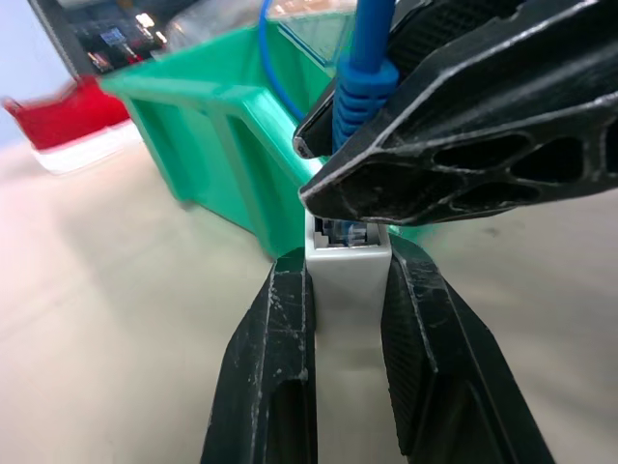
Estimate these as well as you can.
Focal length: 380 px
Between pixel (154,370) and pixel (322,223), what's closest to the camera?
Pixel (322,223).
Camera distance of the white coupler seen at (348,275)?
7.8 centimetres.
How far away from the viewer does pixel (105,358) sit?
15.0 centimetres.
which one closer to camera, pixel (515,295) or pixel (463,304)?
Pixel (463,304).
